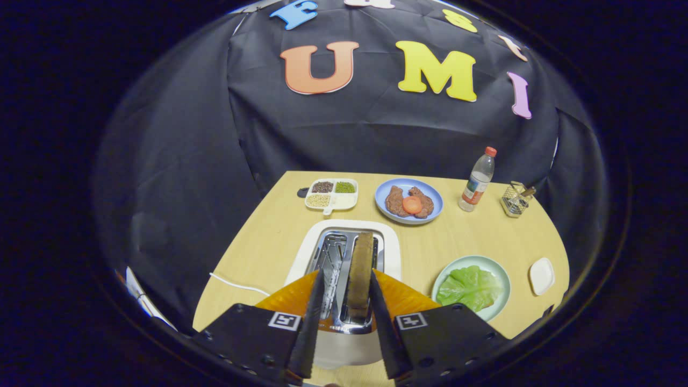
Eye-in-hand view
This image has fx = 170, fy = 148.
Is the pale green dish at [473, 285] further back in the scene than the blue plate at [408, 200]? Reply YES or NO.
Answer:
NO.
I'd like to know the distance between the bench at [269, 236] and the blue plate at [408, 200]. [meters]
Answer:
0.412m.
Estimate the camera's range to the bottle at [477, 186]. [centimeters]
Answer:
40.6cm.
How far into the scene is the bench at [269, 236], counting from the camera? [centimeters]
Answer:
41.9cm.
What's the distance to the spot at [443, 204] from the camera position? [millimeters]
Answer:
462mm.
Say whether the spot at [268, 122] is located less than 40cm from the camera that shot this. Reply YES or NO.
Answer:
NO.
